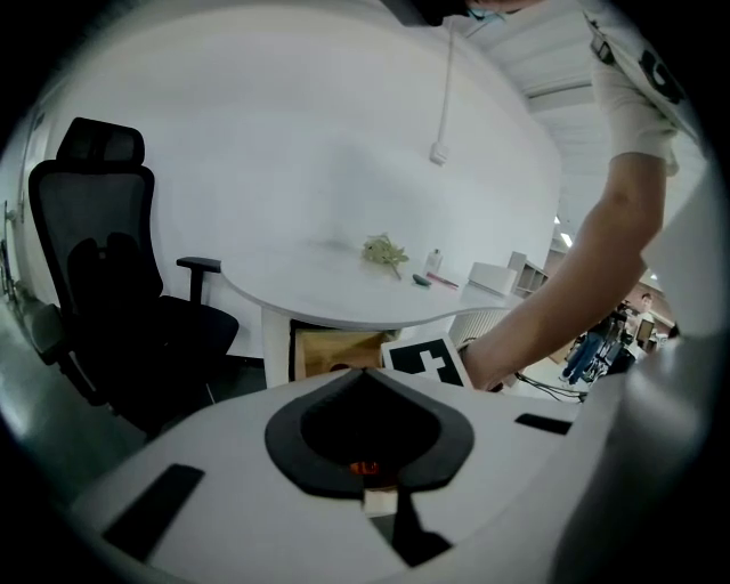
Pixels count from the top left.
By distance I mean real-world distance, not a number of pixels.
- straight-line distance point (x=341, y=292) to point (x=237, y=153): 789mm
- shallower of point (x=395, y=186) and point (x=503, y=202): point (x=395, y=186)
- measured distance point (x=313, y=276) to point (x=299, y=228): 487mm
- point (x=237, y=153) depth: 506mm
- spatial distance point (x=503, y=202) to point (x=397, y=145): 960mm
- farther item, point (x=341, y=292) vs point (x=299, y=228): point (x=299, y=228)
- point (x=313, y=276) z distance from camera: 311mm
